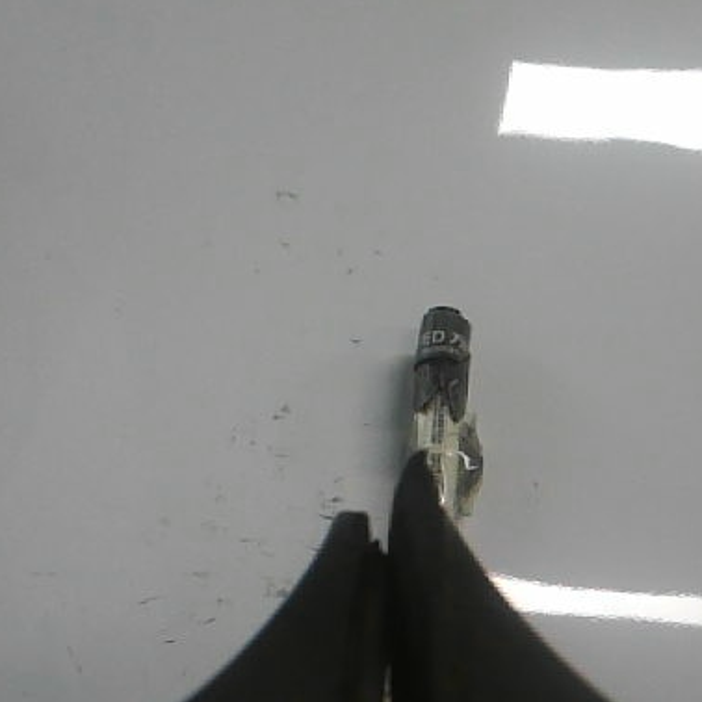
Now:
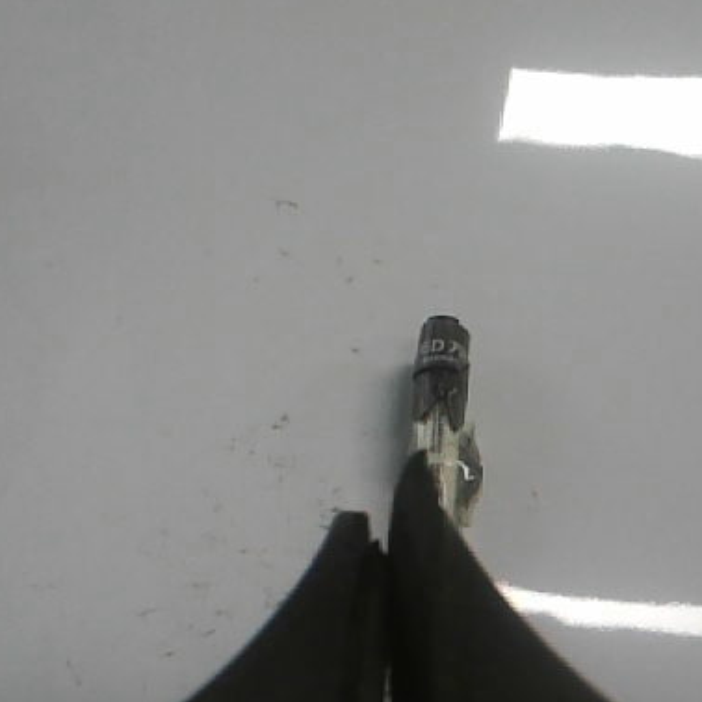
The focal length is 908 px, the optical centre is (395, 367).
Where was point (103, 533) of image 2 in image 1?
[104, 522]
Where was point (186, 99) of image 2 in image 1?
[189, 92]
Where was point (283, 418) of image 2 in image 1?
[284, 409]
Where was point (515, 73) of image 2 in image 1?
[516, 67]
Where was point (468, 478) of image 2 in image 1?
[469, 467]
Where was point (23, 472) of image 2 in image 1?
[25, 461]
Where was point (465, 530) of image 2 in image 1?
[465, 524]
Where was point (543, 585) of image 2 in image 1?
[543, 575]
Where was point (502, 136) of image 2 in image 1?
[503, 130]
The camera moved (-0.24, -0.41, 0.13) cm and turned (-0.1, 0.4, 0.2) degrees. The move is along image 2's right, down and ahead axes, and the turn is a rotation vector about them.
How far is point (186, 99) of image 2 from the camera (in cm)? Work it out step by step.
Match in image 1: (189, 92)
Lens distortion: small
With the camera's turn undone = (189, 92) rotated by (0.1, -0.4, -0.2) degrees = (181, 91)
Shift in y = 91 - 99 = -8 px, too small to triangulate
Depth by eye ~ 38.8 cm
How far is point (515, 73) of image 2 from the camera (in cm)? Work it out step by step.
Match in image 1: (516, 67)
Lens distortion: small
With the camera's turn undone = (516, 67) rotated by (0.1, -0.4, -0.2) degrees = (509, 65)
Shift in y = 65 - 73 = -8 px, too small to triangulate
Depth by eye ~ 39.6 cm
